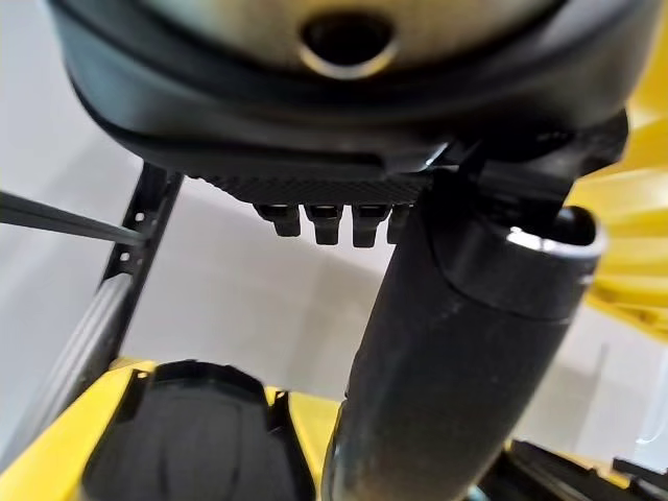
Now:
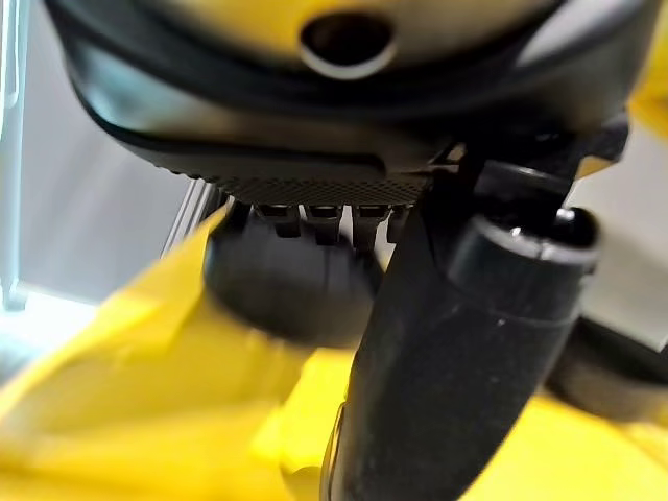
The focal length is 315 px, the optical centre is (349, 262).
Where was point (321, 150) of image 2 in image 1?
on the gripper
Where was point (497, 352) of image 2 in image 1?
on the gripper
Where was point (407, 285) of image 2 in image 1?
on the gripper
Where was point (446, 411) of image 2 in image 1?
on the gripper
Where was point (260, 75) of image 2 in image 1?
on the gripper
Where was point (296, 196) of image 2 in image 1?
on the gripper
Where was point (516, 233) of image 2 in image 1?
moved
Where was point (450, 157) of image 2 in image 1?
on the gripper
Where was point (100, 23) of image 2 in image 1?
on the gripper
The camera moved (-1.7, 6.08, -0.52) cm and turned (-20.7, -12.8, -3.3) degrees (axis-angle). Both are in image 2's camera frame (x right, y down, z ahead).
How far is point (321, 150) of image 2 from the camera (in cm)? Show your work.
Match in image 1: it moves with the camera, so can't triangulate
Estimated depth ≈ 6.3 cm
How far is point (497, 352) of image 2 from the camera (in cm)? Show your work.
Match in image 1: it moves with the camera, so can't triangulate
Estimated depth ≈ 6.9 cm
